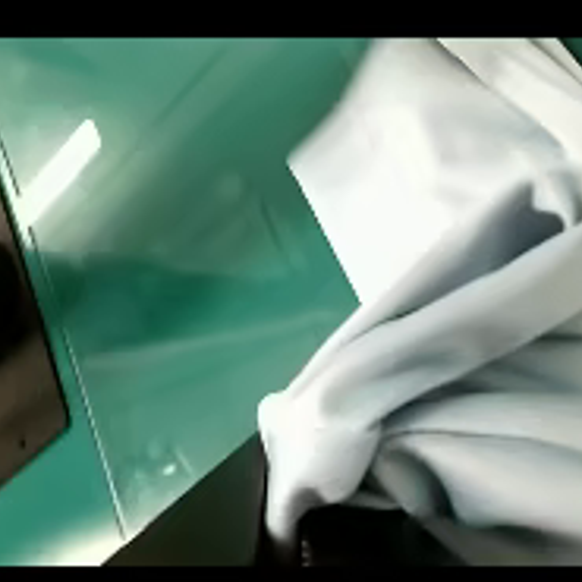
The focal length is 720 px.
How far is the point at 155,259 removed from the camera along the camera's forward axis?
440 mm

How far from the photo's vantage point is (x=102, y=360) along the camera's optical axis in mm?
465

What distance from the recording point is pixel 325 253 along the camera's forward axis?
0.361m

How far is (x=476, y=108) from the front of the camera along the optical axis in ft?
1.037

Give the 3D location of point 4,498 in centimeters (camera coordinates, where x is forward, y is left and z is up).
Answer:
(52.5, 21.7, -15.7)

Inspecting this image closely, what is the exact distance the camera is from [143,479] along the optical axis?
0.430 metres

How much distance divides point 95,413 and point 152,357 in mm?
67

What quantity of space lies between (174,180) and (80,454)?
0.637ft

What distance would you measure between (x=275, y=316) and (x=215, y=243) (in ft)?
0.202

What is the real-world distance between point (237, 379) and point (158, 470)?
8.5cm

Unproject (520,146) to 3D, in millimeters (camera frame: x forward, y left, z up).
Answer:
(301, -92, 58)

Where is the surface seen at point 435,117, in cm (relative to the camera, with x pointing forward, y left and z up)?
(32.7, -6.3, 7.5)

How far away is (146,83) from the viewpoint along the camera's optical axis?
45.5 cm

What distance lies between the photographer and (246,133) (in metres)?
0.400

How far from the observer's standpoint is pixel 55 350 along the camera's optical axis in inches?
19.59

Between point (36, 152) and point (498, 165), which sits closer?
point (498, 165)

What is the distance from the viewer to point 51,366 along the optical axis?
49.8 cm

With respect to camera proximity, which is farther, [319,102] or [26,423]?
[26,423]

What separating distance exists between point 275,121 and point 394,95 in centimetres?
7.2

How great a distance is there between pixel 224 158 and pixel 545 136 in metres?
0.178
